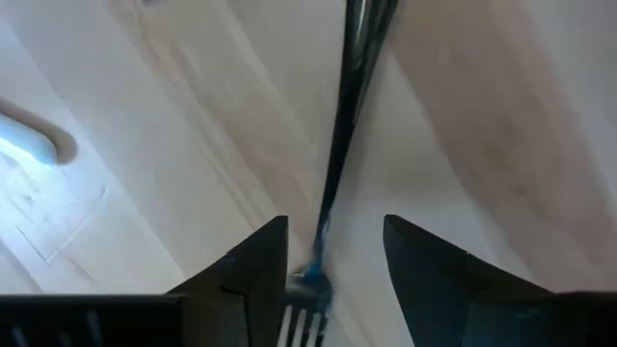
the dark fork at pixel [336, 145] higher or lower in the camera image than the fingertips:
Higher.
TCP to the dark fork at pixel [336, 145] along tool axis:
3cm.
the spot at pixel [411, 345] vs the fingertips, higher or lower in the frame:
Lower.
